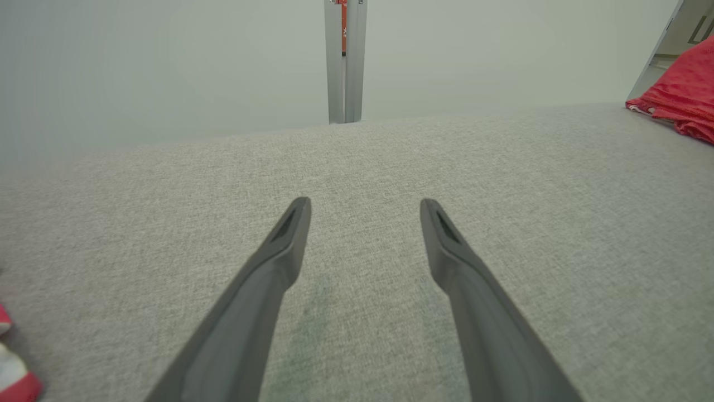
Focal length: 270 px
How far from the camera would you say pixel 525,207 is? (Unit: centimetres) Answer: 17.3 cm.
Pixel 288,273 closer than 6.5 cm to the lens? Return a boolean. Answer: False
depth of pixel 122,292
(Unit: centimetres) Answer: 11.8 cm.
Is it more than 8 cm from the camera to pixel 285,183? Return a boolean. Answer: True
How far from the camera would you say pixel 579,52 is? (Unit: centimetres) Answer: 70.8 cm.
